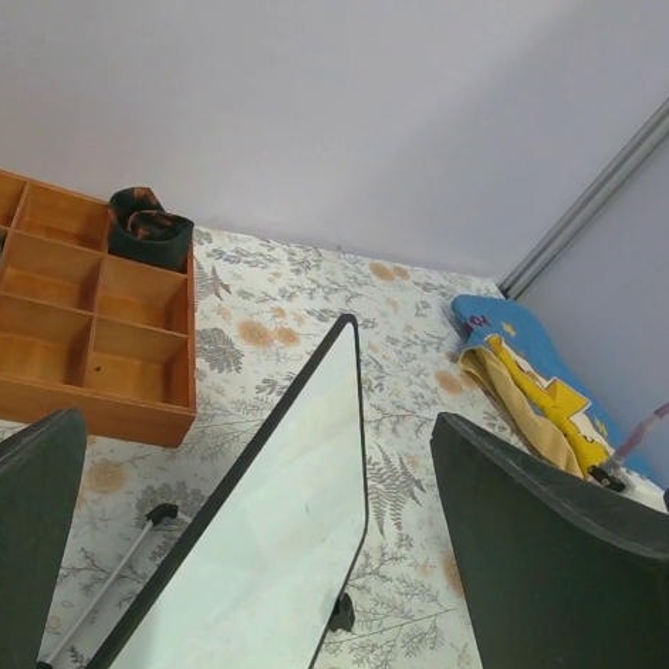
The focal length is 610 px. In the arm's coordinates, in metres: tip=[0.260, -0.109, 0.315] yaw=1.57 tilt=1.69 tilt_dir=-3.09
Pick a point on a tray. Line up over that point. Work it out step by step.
Tray: at (84, 340)
Going straight down, the gripper lands at: (141, 613)
Gap right in the image ≈ -0.054 m
Gap up in the image ≈ 0.295 m
Image right, in the arm's axes = (cos(yaw), sin(yaw)) = (cos(1.57), sin(1.57)) = (0.001, 1.000)
Image up, in the arm's axes = (-sin(yaw), cos(yaw)) = (-1.000, 0.001)
Move = gap right * image right + gap up * image up = -0.054 * (0.001, 1.000) + 0.295 * (-1.000, 0.001) = (-0.295, -0.054) m
Goal = tip + move = (0.260, -0.109) + (-0.295, -0.054) = (-0.035, -0.163) m
Distance to move = sqrt((-0.295)^2 + (-0.054)^2) = 0.300 m
Lined up already (within 0.02 m)? 0.300 >= 0.02, so no
